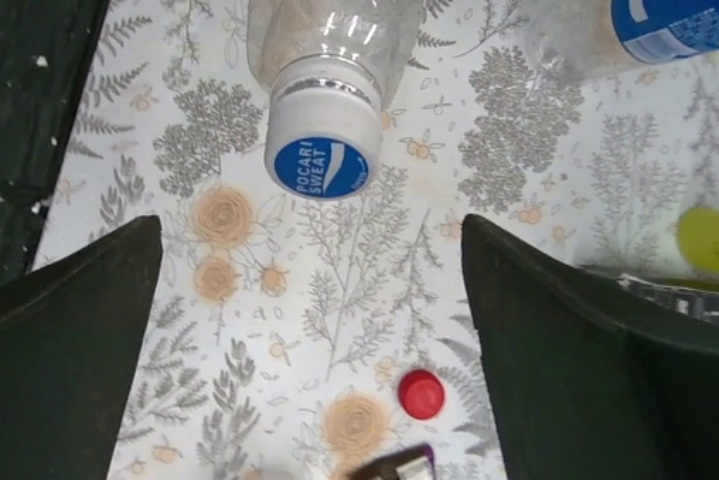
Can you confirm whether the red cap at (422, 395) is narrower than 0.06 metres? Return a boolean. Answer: true
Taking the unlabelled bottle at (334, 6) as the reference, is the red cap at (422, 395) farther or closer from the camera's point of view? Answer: farther
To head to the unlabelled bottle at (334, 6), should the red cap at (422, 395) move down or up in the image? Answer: up
